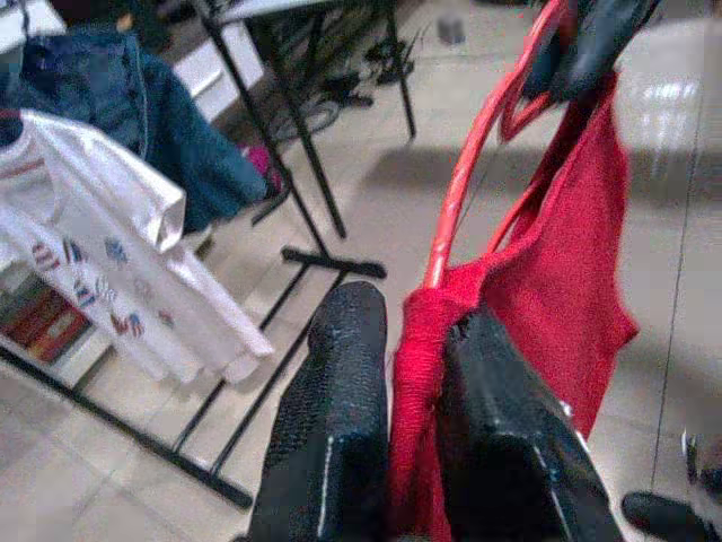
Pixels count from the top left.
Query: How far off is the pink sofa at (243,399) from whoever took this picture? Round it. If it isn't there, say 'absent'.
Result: absent
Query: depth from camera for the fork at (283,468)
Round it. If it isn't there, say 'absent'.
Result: absent
